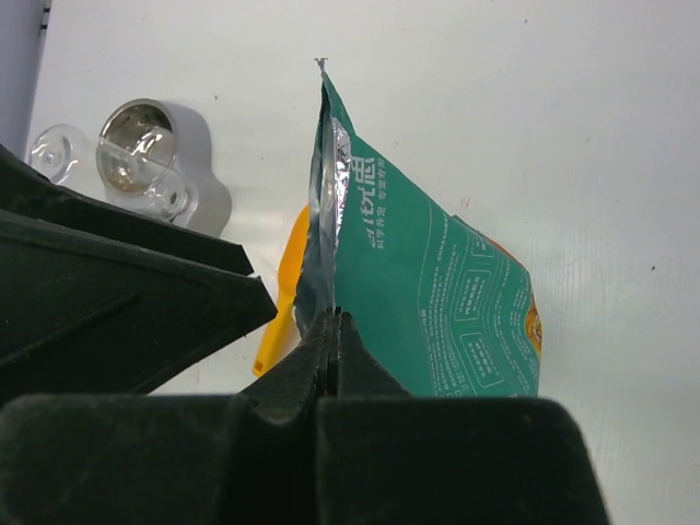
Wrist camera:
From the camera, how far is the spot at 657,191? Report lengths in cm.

around 42.8 cm

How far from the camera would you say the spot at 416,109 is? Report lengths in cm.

around 50.8 cm

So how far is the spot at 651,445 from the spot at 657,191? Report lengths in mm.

around 250 mm

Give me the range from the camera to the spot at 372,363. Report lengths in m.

around 0.099 m

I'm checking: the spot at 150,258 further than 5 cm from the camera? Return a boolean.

true

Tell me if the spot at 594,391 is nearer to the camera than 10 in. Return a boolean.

false

